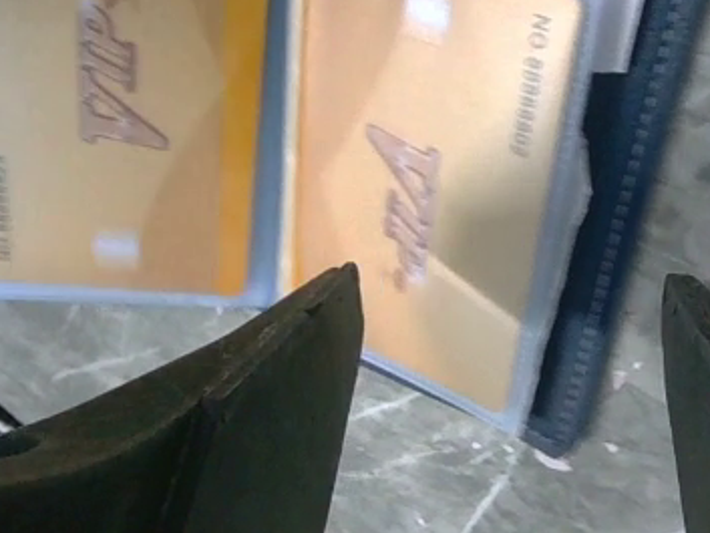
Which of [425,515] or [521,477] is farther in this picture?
[425,515]

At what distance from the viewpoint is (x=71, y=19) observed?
16.8 cm

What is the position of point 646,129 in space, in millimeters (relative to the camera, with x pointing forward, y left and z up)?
(140, -49, 23)

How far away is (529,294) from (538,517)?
0.064 meters

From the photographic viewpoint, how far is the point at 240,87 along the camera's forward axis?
173 mm

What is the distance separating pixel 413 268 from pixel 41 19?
81 millimetres

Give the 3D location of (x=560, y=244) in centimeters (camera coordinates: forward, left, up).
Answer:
(15.4, -3.7, 0.4)

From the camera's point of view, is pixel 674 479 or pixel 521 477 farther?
pixel 521 477

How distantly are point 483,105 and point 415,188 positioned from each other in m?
0.023

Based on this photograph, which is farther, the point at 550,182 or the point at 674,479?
the point at 674,479

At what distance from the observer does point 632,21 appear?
0.428 feet

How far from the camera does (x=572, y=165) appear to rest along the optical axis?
0.145 metres

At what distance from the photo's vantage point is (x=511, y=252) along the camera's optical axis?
0.520 ft

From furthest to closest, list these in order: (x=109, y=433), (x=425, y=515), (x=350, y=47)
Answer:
(x=425, y=515) → (x=350, y=47) → (x=109, y=433)

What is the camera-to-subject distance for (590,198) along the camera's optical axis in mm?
150

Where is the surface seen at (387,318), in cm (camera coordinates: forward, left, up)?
(18.1, -0.7, -1.0)

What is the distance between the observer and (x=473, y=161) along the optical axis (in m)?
0.153

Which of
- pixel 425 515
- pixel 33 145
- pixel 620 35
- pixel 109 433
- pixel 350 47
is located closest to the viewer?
pixel 109 433

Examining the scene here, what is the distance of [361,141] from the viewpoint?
0.539 feet

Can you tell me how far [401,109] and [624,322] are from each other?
0.058m

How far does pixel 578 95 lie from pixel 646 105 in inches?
0.47

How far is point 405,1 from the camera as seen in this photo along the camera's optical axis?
0.478ft

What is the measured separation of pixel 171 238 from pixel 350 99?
0.055m
